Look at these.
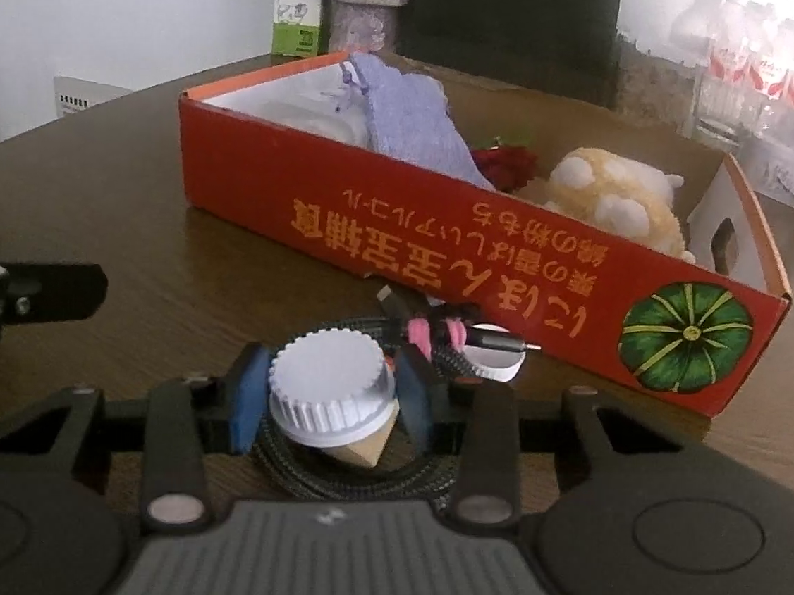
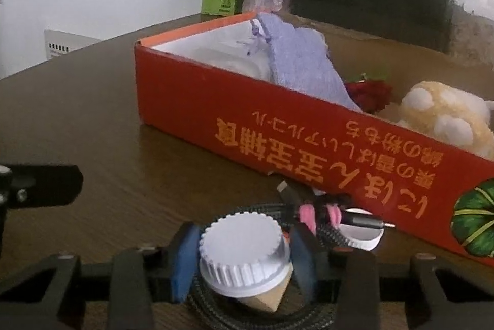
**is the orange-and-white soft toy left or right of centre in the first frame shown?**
right

